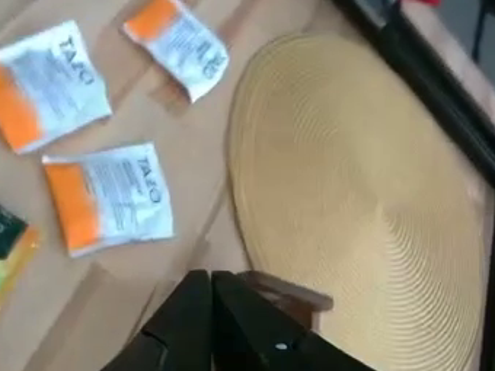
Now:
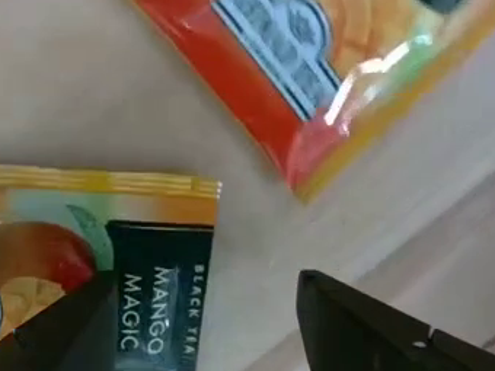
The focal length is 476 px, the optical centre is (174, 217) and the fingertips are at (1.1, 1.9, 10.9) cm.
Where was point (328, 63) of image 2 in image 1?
out of view
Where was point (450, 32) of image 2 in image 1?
[10, 264]
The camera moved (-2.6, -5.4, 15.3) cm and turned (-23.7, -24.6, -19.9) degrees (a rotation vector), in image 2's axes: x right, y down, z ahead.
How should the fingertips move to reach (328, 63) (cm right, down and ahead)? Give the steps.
Match in image 1: out of view, so can't triangulate
Depth by eye ≈ 10.5 cm
Right of the camera = (x − centre x) × depth ÷ focal length = (328 − 174) × 10.5 ÷ 476 = 3.4 cm
Down from the camera = (y − centre y) × depth ÷ focal length = (63 − 217) × 10.5 ÷ 476 = -3.4 cm
Offset = (right, down, depth) − fingertips = (3.4, -3.4, 10.5) − (1.1, 1.9, 10.9) = (2.3, -5.3, -0.4) cm
Between the fingers? no
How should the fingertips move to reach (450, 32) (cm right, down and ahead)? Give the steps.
Match in image 1: (10, 264)
Lens distortion: small
With the camera's turn undone = (10, 264) rotated by (23.7, 24.6, 19.9) degrees = (245, 41)
Disparity in x = 245 − 450 = -205 px
Pixels from centre = 245 − 174 = 71 px
Depth = (focal length × move right − pixels from centre × move ahead) ÷ disparity = (476 × (-2.6) − 71 × 15.3) ÷ (-205) = (-1237.6 − 1086.3) ÷ (-205) = -2323.9 ÷ (-205) = 11.3 cm
Right of the camera = (x − centre x) × depth ÷ focal length = (450 − 174) × 11.3 ÷ 476 = 6.6 cm
Down from the camera = (y − centre y) × depth ÷ focal length = (32 − 217) × 11.3 ÷ 476 = -4.4 cm
Offset = (right, down, depth) − fingertips = (6.6, -4.4, 11.3) − (1.1, 1.9, 10.9) = (5.5, -6.3, 0.4) cm
Between the fingers? no
